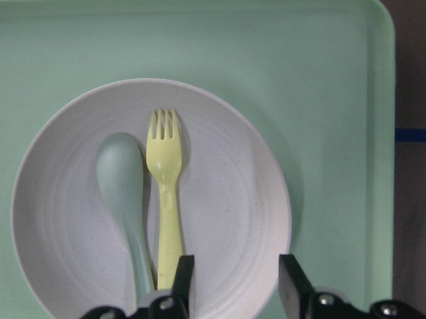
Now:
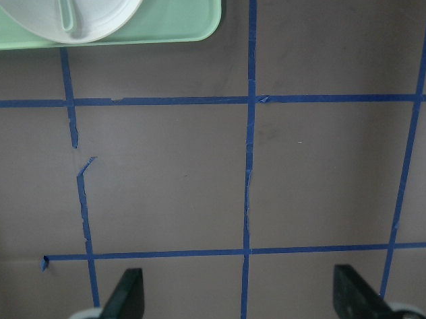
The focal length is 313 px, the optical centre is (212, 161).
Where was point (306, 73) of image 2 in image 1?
out of view
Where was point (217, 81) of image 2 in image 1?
out of view
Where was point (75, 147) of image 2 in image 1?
out of view
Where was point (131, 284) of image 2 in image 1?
on the gripper
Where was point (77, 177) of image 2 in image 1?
out of view
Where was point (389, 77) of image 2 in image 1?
out of view
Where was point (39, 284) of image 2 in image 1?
out of view
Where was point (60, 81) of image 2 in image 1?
out of view
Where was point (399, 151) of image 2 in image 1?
out of view
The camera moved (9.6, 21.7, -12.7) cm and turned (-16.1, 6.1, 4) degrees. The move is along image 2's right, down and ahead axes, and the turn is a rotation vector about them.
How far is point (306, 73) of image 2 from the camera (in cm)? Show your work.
In image 1: out of view, so can't triangulate
Estimated depth ≈ 42.2 cm
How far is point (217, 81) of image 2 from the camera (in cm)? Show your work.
In image 1: out of view, so can't triangulate
Estimated depth ≈ 42.0 cm
